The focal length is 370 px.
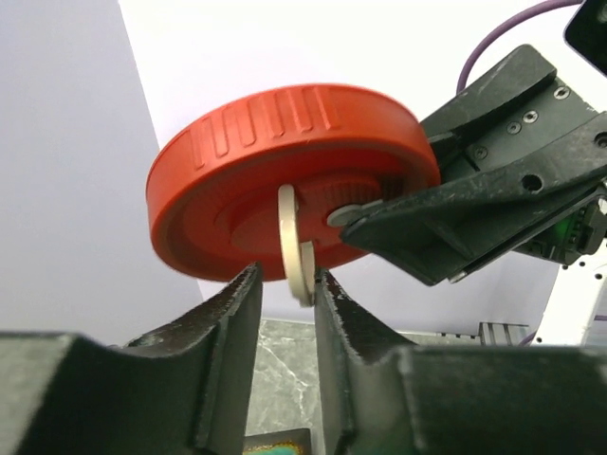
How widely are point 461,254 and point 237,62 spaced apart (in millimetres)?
679

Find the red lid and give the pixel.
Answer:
(285, 161)

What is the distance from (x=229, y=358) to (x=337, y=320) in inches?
1.04

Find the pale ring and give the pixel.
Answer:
[289, 228]

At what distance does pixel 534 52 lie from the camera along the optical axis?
0.162m

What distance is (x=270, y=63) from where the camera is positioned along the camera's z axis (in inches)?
27.70

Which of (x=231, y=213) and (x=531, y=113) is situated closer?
(x=231, y=213)

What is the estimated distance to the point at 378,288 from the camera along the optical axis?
850 mm

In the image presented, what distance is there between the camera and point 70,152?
67.2 cm

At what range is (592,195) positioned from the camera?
0.160 metres

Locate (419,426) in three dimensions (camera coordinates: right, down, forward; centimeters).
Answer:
(0.9, 1.5, 2.9)

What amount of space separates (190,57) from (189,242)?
71.7 cm

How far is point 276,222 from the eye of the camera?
0.151 m

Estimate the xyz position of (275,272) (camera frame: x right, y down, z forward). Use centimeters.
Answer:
(-1.4, 2.2, 19.3)

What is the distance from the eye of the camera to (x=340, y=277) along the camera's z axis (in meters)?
0.866

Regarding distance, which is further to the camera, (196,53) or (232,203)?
(196,53)

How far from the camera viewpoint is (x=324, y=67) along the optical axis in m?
0.676

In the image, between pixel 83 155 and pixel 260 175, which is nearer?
pixel 260 175

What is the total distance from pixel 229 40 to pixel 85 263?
509 mm
